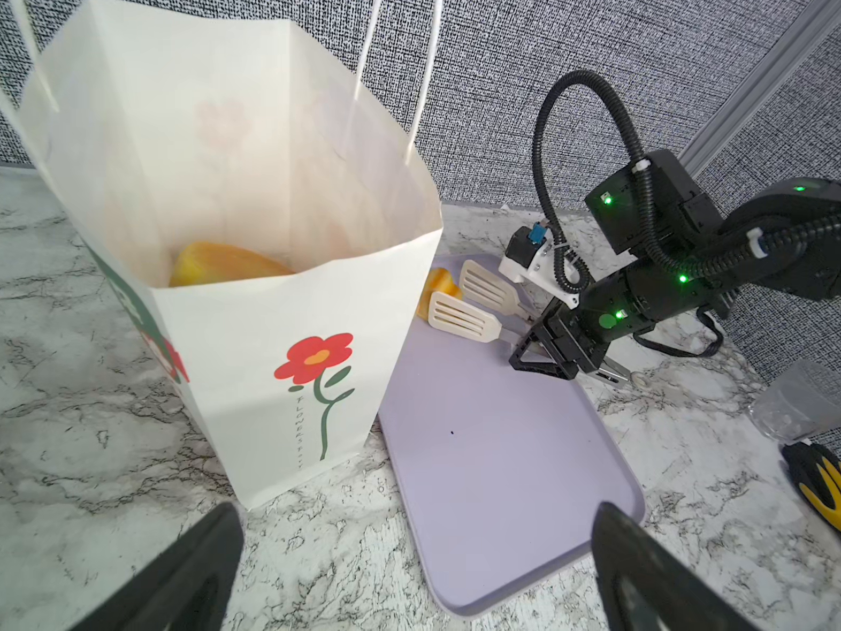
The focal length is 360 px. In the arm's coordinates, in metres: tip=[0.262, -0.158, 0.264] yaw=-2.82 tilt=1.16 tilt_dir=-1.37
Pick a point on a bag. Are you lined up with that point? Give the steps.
Bag: pixel (192, 128)
Spot straight below the gripper: (322, 589)
Gap right in the image ≈ -0.142 m
Gap up in the image ≈ 0.230 m
Image right, in the arm's axes = (cos(yaw), sin(yaw)) = (cos(-2.82), sin(-2.82)) = (-0.949, -0.316)
Image up, in the arm's axes = (-sin(yaw), cos(yaw)) = (0.316, -0.949)
Move = gap right × image right + gap up × image up = -0.142 × (-0.949, -0.316) + 0.230 × (0.316, -0.949) = (0.207, -0.173) m
Target = tip + move = (0.262, -0.158) + (0.207, -0.173) = (0.469, -0.331) m
Distance to move = √(0.207² + (-0.173)²) = 0.270 m
Lined up (within 0.02 m)? 0.270 ≥ 0.02, so no
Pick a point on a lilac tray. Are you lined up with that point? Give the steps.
Lilac tray: pixel (506, 458)
Spot straight below the gripper: (322, 589)
Gap right in the image ≈ 0.176 m
Gap up in the image ≈ 0.109 m
Image right, in the arm's axes = (cos(yaw), sin(yaw)) = (cos(-2.82), sin(-2.82)) = (-0.949, -0.316)
Image up, in the arm's axes = (-sin(yaw), cos(yaw)) = (0.316, -0.949)
Move = gap right × image right + gap up × image up = 0.176 × (-0.949, -0.316) + 0.109 × (0.316, -0.949) = (-0.133, -0.159) m
Target = tip + move = (0.262, -0.158) + (-0.133, -0.159) = (0.129, -0.317) m
Distance to move = √((-0.133)² + (-0.159)²) = 0.207 m
Lined up (within 0.02 m)? 0.207 ≥ 0.02, so no
